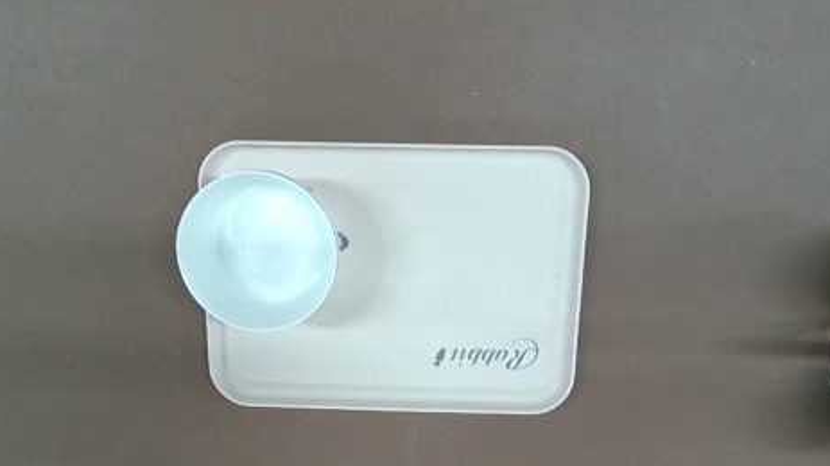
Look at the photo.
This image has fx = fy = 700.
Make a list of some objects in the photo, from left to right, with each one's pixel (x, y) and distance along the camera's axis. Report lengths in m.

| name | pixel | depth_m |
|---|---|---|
| white bowl | [255, 250] | 0.547 |
| white rectangular tray | [456, 287] | 0.569 |

